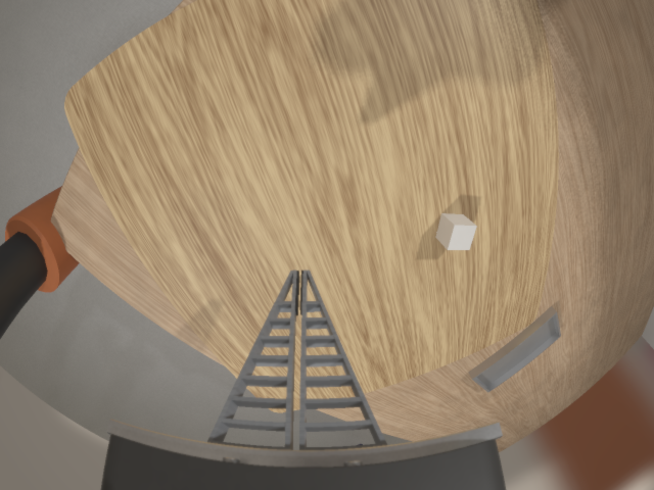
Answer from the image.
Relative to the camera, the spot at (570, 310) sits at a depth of 0.333 m.
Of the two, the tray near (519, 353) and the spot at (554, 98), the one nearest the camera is the spot at (554, 98).
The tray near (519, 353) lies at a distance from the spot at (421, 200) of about 0.345 m.
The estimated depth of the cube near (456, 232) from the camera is 0.201 m.
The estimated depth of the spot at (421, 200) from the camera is 0.210 m.
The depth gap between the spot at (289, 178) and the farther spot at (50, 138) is 0.592 m.
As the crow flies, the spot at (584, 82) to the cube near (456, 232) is 0.222 m.
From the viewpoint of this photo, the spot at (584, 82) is 0.163 m away.
